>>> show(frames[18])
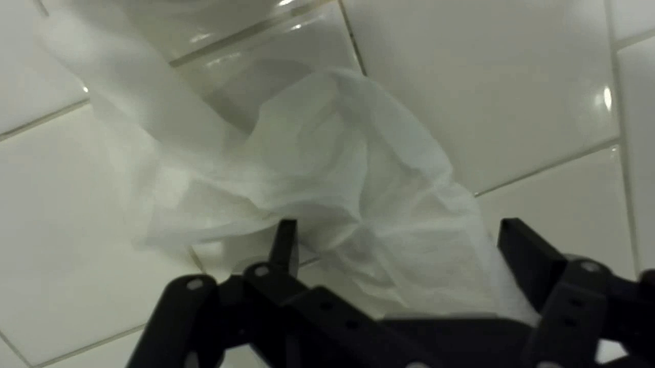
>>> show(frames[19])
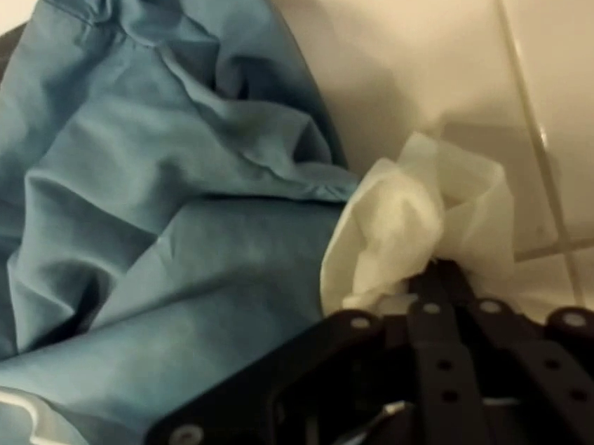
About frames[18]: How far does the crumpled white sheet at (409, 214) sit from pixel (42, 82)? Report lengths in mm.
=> 171mm
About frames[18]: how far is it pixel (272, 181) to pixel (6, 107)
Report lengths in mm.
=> 121mm
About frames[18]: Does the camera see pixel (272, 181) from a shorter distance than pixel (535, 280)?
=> no
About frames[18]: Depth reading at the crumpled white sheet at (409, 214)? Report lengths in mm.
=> 171mm
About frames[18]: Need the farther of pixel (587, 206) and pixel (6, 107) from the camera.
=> pixel (587, 206)
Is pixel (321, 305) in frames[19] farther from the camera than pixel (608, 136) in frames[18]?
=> no
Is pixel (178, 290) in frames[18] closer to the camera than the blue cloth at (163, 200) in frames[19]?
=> yes
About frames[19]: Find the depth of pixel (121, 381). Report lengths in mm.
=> 149mm
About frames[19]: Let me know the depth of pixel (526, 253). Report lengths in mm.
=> 157mm
